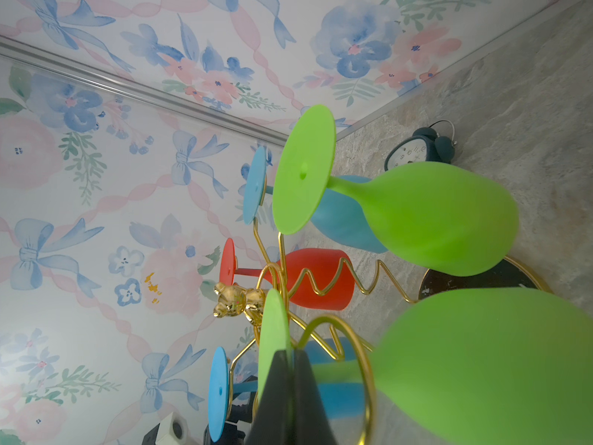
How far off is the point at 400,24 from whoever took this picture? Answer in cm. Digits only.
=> 38.4
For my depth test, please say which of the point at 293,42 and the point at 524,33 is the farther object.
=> point at 293,42
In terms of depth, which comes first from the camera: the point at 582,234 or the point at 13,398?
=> point at 582,234
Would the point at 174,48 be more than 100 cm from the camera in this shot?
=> No
